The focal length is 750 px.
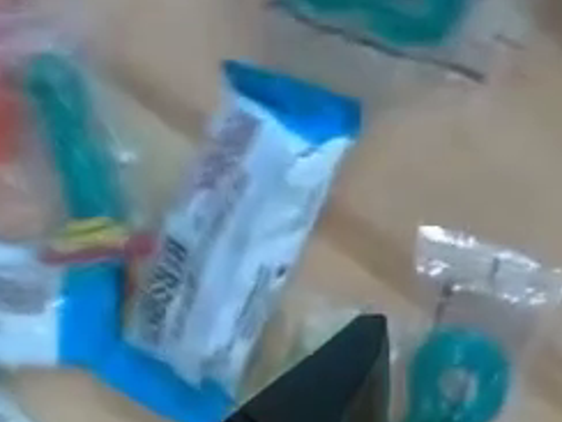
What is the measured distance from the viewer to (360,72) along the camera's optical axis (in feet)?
0.585

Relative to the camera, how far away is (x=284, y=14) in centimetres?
18.2

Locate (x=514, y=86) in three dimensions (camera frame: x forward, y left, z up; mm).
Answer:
(169, -54, 29)

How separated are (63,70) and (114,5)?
0.020 metres

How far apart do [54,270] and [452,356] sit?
10.0 cm

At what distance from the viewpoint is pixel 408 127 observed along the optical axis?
17.7 cm

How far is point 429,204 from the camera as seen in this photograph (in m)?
0.178

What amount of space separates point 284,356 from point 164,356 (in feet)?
0.094

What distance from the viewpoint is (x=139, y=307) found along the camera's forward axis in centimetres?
19.1

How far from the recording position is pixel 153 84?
194mm

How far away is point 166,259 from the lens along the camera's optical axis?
18.0 centimetres

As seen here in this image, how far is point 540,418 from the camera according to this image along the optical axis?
0.177 metres

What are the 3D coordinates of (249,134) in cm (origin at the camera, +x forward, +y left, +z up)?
(17.0, 0.6, 1.7)

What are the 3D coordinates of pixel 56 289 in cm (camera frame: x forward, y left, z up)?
(19.9, 5.4, -1.9)

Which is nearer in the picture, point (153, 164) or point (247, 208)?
point (247, 208)

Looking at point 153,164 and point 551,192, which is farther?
point 153,164

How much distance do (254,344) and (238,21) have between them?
79mm

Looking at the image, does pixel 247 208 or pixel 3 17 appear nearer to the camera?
pixel 247 208

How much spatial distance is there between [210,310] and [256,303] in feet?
0.035

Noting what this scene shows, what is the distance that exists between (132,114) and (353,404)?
5.27 inches

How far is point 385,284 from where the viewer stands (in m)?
0.184
